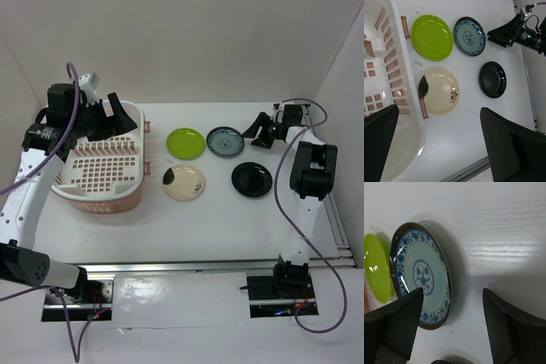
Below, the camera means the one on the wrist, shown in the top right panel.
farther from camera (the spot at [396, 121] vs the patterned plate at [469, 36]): the patterned plate at [469, 36]
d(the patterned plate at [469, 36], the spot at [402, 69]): 14.7 inches
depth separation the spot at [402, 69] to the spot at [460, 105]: 9.9 inches
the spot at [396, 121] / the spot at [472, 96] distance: 17.8 inches
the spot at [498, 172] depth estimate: 4.0 inches
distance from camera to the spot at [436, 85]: 19.6 inches
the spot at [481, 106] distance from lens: 23.7 inches
